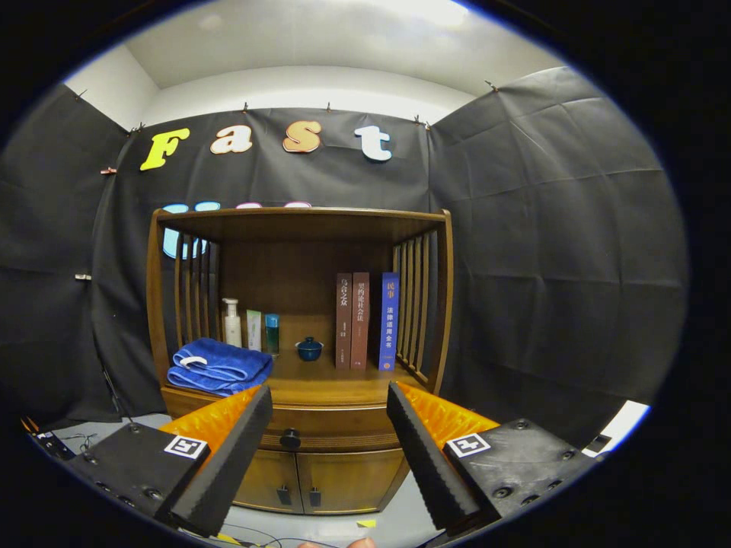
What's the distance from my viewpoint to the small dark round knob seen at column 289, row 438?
31.5 centimetres
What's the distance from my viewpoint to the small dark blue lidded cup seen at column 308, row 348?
59.2 centimetres
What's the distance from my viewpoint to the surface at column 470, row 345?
95.1 centimetres
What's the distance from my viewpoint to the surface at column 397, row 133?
126.8 centimetres
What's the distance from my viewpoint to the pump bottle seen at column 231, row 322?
56.9 centimetres
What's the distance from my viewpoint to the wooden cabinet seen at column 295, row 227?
50.8 centimetres
